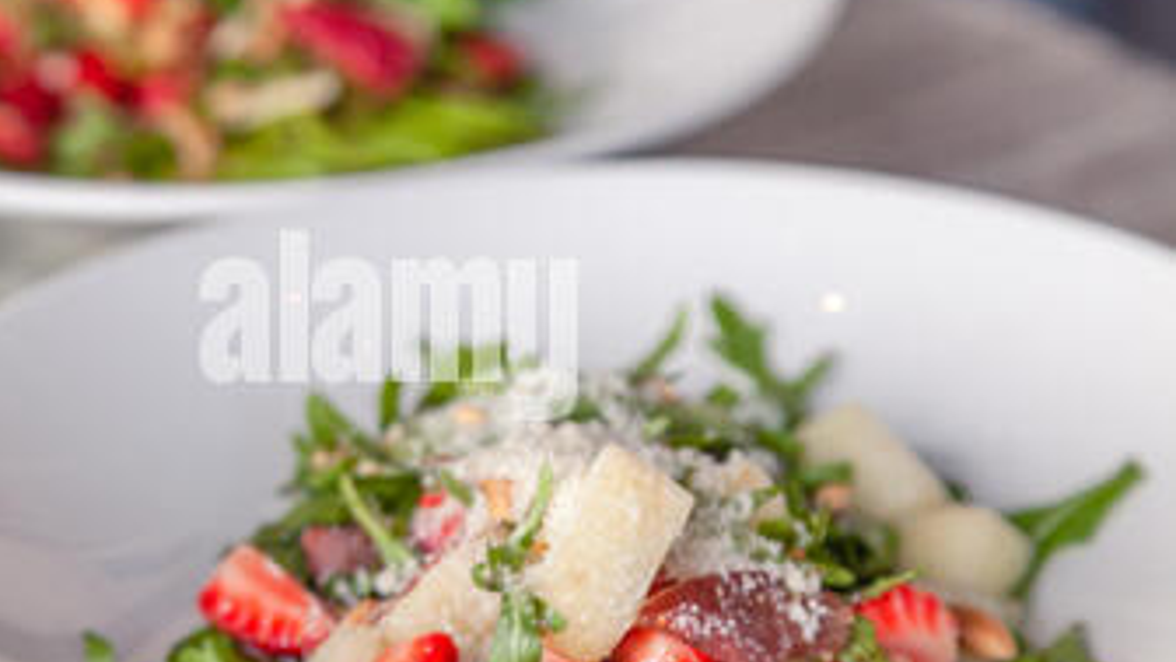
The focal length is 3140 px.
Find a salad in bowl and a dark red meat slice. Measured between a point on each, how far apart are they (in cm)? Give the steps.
Salad in bowl: pixel (621, 632), depth ≈ 57.3 cm
Dark red meat slice: pixel (750, 625), depth ≈ 57.1 cm
Gap in the image plane ≈ 2.3 cm
Depth gap = 57.3 - 57.1 = 0.2 cm
Straight-line distance = √(gap in the image plane² + depth gap²) = √(2.3² + 0.2²) = 2.3 cm
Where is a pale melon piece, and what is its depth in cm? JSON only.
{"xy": [607, 548], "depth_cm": 56.8}
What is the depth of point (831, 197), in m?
0.725
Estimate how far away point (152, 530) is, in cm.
67.4
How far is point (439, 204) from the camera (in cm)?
73.9
